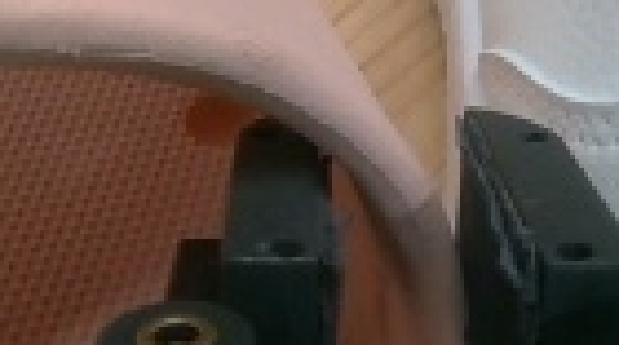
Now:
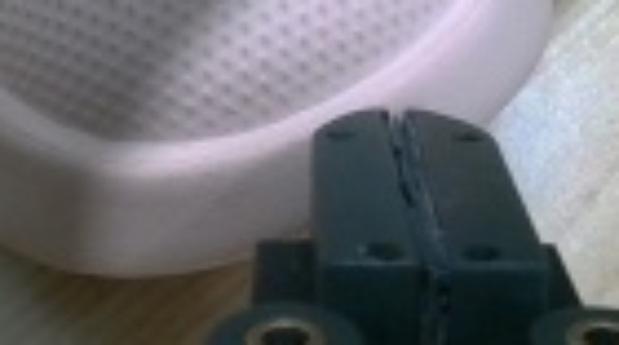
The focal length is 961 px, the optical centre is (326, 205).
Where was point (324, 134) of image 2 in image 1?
moved
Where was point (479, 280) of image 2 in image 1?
on the gripper
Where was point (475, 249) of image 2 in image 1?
on the gripper
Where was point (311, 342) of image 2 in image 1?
on the gripper
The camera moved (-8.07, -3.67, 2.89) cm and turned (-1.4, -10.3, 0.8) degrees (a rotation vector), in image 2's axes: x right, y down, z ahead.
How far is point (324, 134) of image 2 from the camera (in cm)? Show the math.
Same point in image 1: it moved, so can't triangulate
Depth by eye ≈ 10.1 cm
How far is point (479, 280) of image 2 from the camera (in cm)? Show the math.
Same point in image 1: it moves with the camera, so can't triangulate
Depth by eye ≈ 8.0 cm
